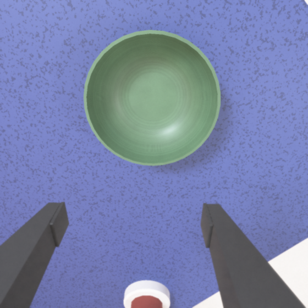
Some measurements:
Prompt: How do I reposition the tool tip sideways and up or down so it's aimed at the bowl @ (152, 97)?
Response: 0.8 cm to the right; 1.6 cm up

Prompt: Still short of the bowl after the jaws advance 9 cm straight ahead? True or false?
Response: true

